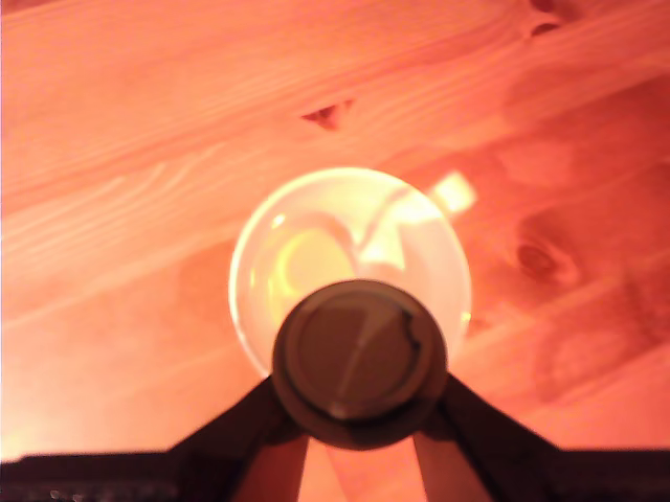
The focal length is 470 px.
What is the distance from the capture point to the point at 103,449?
0.21m

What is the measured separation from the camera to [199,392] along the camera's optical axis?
0.22m

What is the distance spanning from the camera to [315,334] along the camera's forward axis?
9.9 centimetres

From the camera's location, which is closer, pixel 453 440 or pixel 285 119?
pixel 453 440

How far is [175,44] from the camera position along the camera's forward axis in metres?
0.24

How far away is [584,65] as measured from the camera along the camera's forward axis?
27.3 centimetres

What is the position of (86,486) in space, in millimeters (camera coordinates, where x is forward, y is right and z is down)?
(56, -30, 27)

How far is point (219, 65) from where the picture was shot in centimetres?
24.2

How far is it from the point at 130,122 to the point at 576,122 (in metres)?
0.24

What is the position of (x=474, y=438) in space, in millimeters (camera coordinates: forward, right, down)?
(79, 23, 31)

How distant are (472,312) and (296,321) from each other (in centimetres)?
16.7

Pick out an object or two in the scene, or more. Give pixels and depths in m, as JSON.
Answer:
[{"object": "dark round coffee capsule", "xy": [360, 362], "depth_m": 0.096}]

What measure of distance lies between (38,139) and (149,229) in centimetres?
6.7

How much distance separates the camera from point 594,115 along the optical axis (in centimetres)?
27.1

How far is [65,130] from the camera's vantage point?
22.7 centimetres

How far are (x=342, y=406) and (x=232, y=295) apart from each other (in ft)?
0.23

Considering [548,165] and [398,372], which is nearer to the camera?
[398,372]

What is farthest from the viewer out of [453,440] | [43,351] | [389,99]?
[389,99]
